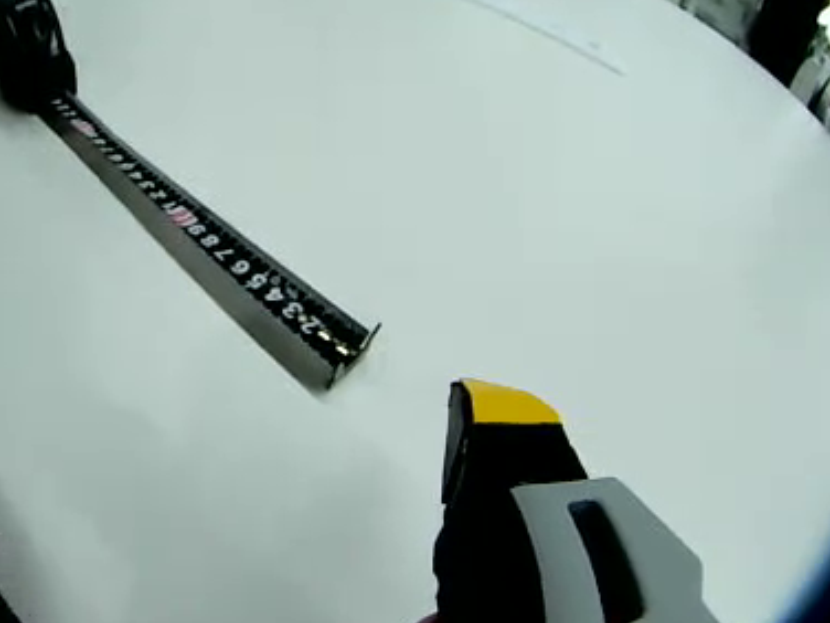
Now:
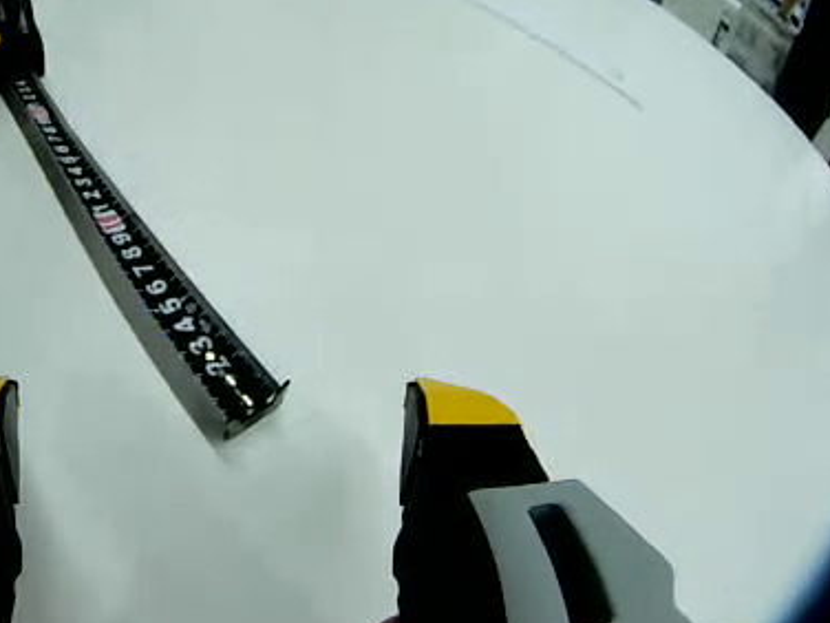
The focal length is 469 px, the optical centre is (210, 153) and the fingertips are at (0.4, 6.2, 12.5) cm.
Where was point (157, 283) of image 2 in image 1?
[240, 264]
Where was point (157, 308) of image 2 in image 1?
[248, 286]
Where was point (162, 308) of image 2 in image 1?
[250, 284]
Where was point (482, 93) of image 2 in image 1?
[481, 76]
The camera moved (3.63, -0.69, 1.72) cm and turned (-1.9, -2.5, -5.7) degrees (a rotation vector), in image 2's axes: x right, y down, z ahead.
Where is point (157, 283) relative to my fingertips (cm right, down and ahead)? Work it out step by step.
In image 1: (240, 264)
Lens distortion: small
With the camera's turn undone = (240, 264) rotated by (1.9, 2.5, 5.7) degrees = (250, 251)
Shift in x = 250 - 157 = 93 px
Pixels from centre = 250 - 210 = 40 px
Depth = (focal length * move right - pixels from centre * move ahead) / shift = (469 * 3.63 - 40 * 1.72) / 93 = (1702.47 - 68.8) / 93 = 1633.67 / 93 = 17.6 cm
Right of the camera: about -2.0 cm
Down from the camera: about 5.0 cm
Offset = (right, down, depth) - fingertips = (-2.0, 5.0, 17.6) - (0.4, 6.2, 12.5) = (-2.4, -1.2, 5.1) cm
Would closing now pinch that exact spot? no
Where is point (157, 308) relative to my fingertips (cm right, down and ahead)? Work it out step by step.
In image 1: (248, 286)
Lens distortion: small
With the camera's turn undone = (248, 286) rotated by (1.9, 2.5, 5.7) degrees = (256, 274)
Shift in x = 256 - 157 = 99 px
Pixels from centre = 256 - 210 = 46 px
Depth = (focal length * move right - pixels from centre * move ahead) / shift = (469 * 3.63 - 46 * 1.72) / 99 = (1702.47 - 79.12) / 99 = 1623.35 / 99 = 16.4 cm
Right of the camera: about -1.9 cm
Down from the camera: about 5.7 cm
Offset = (right, down, depth) - fingertips = (-1.9, 5.7, 16.4) - (0.4, 6.2, 12.5) = (-2.3, -0.5, 3.9) cm
Would closing now pinch that exact spot? no
